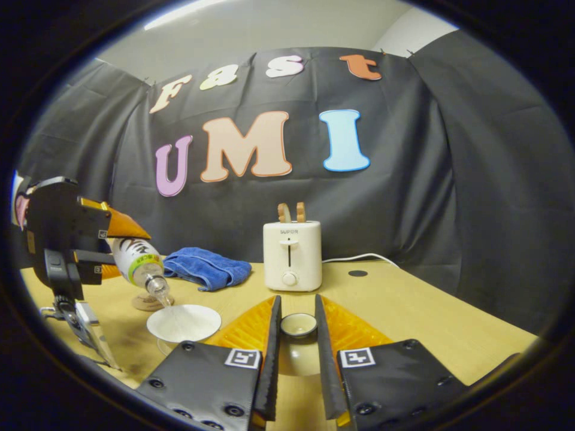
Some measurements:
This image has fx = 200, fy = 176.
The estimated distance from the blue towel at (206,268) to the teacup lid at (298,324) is 39.9 cm.
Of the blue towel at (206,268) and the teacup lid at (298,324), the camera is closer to the teacup lid.
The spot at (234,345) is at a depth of 6.9 cm.
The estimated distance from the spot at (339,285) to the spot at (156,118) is 131.5 cm.
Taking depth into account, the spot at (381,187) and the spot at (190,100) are 107.6 cm apart.
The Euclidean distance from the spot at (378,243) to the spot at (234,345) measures 68.5 cm.
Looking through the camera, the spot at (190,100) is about 77.7 cm away.
